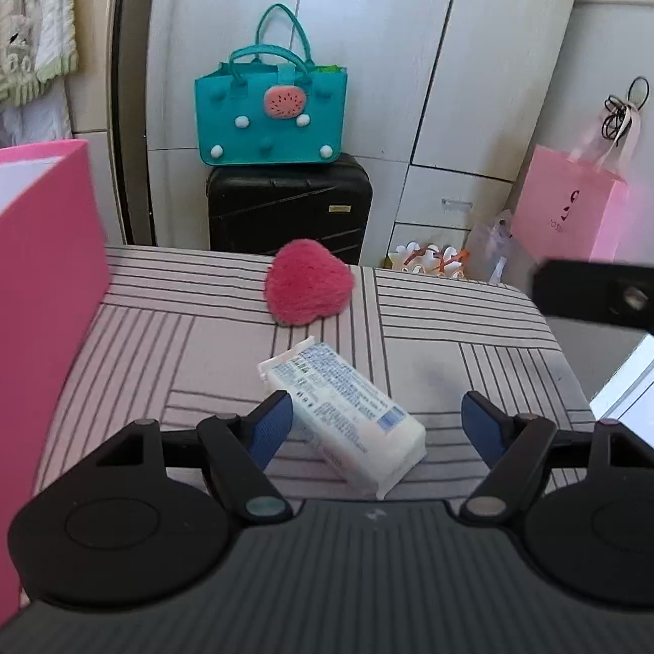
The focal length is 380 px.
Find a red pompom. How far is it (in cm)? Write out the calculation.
Location: (308, 284)
Edge pixels: (269, 269), (347, 305)
Span in pixels = √((347 − 269)² + (305 − 269)²) = 86 px
Actual span ≈ 5.6 cm
Depth = focal length × actual span ÷ span in pixels = 380 × 5.6 ÷ 86 = 24.7 cm
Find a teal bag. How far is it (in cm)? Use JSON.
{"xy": [258, 112], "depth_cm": 62.8}
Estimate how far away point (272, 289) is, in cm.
23.1
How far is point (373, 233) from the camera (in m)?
1.09
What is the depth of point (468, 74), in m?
0.80
